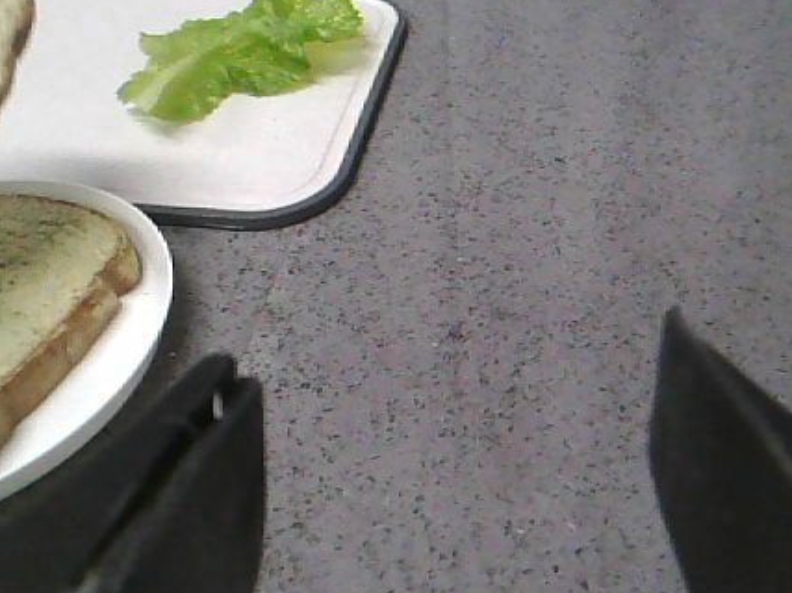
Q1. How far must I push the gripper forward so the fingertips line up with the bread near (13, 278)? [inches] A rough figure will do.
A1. 9

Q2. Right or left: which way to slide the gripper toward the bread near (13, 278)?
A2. left

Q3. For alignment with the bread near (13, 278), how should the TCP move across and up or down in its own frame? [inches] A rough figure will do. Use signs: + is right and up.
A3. -7, -4

